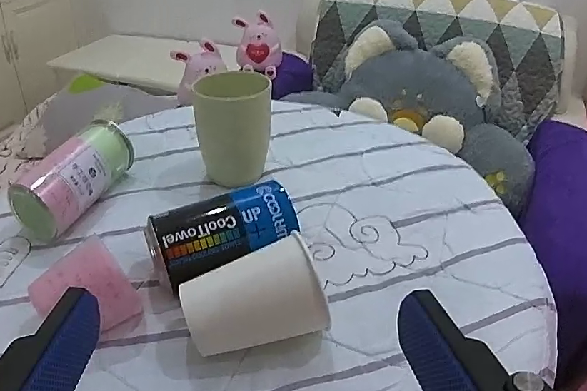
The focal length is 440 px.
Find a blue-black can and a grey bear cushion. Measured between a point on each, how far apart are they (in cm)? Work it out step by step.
Blue-black can: at (224, 235), depth ≈ 32.2 cm
Grey bear cushion: at (426, 98), depth ≈ 91.0 cm
Difference in the image plane ≈ 47.0 cm
Depth difference = 91.0 − 32.2 = 58.8 cm
Distance = √(difference in the image plane² + depth difference²) = √(47.0² + 58.8²) = 75.3 cm
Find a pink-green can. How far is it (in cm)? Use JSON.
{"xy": [71, 181], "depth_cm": 39.1}
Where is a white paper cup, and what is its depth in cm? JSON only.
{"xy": [255, 299], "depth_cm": 26.8}
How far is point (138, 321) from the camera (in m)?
0.317
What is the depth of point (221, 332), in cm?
26.9
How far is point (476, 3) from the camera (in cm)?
96.0
